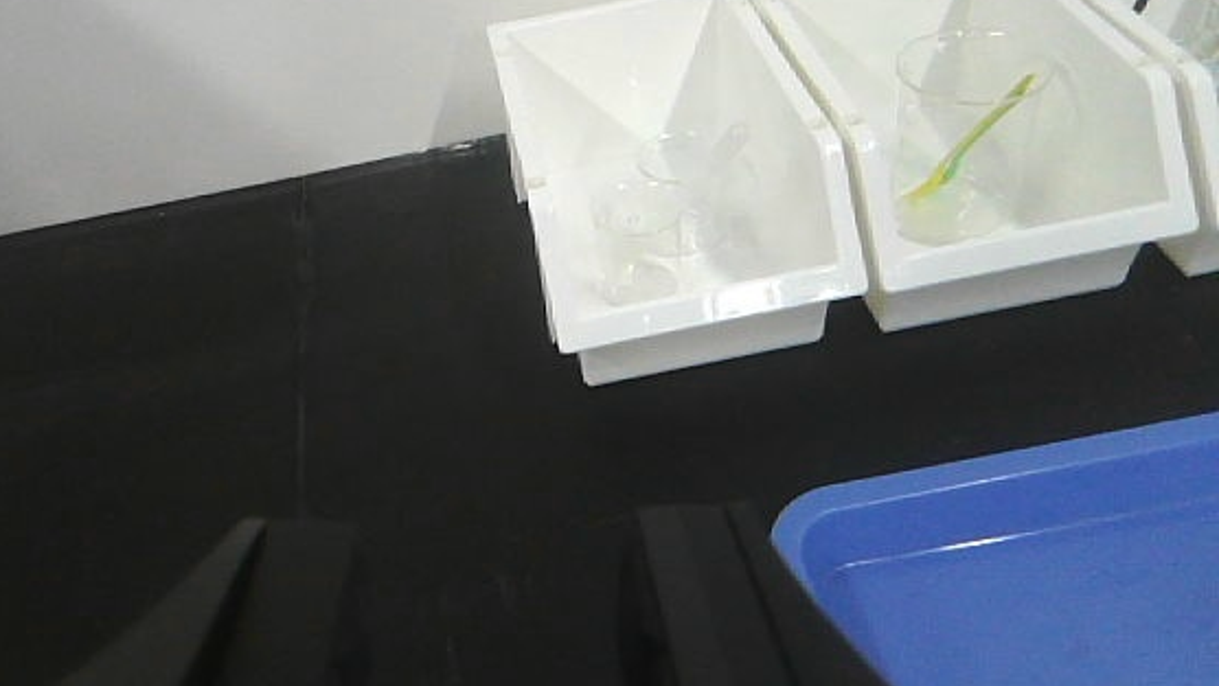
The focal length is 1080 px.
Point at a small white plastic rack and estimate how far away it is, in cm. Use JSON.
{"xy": [601, 79], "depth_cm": 67.9}
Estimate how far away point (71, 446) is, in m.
0.614
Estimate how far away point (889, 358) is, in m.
0.560
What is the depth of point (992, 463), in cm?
46.5
